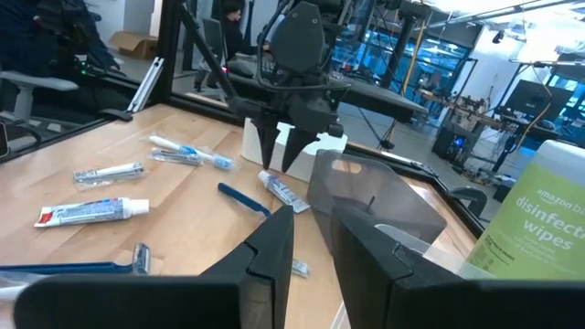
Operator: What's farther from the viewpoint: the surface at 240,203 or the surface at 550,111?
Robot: The surface at 550,111, it's more distant.
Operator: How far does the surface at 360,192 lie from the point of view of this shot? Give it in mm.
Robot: Its depth is about 541 millimetres.
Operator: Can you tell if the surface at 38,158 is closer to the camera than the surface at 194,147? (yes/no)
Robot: Yes
